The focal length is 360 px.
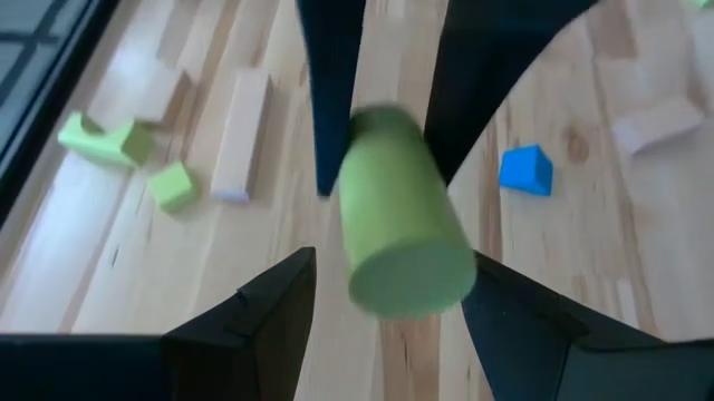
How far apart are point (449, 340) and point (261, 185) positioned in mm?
190

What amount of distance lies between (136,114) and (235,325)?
13.65 inches

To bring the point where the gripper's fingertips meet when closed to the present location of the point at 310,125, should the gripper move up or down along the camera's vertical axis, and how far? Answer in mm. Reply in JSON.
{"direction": "up", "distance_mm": 90}

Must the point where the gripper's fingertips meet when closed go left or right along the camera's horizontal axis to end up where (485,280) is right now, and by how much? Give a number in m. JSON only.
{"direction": "right", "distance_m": 0.021}

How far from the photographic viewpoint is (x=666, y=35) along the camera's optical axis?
1.126 ft

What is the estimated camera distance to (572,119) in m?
0.313

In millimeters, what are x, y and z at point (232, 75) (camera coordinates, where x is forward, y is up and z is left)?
(355, 127, 125)

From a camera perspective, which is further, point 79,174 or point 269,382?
point 79,174

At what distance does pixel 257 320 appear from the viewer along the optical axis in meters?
0.063

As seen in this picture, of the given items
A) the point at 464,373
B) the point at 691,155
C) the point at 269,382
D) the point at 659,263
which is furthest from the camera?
the point at 691,155

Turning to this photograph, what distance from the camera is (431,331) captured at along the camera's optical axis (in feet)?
0.831

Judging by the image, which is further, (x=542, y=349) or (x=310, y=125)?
(x=310, y=125)

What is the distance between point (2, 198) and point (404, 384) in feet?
1.188

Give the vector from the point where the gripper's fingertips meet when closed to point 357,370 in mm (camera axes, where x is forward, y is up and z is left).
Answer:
(137, -95, 12)

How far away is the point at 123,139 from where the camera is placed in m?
0.296

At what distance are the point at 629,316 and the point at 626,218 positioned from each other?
75mm

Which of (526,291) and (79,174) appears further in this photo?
(79,174)

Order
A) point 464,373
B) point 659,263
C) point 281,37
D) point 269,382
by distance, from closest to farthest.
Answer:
point 269,382, point 464,373, point 659,263, point 281,37

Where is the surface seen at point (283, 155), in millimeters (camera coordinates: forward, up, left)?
(315, 42, 66)

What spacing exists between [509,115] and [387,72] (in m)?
0.119

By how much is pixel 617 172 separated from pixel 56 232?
18.30 inches

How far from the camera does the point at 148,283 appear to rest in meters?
0.277

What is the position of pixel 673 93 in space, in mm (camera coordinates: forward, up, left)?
(317, 99, -278)

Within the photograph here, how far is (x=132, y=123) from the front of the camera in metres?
0.302

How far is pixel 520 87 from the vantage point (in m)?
0.328

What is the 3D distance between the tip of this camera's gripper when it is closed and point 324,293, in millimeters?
169

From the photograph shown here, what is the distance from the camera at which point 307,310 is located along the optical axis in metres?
0.092
